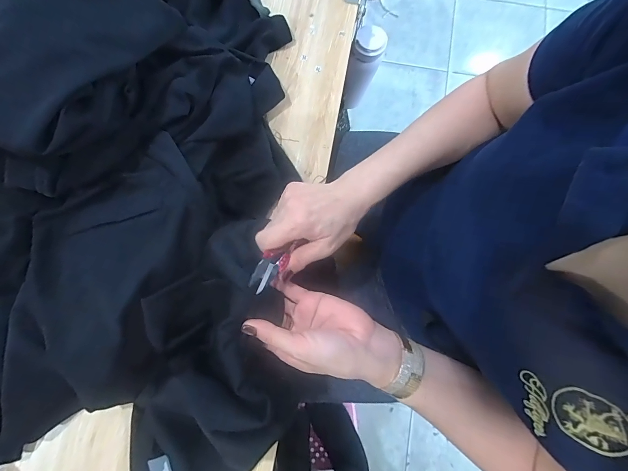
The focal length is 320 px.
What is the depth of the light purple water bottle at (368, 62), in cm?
75.3
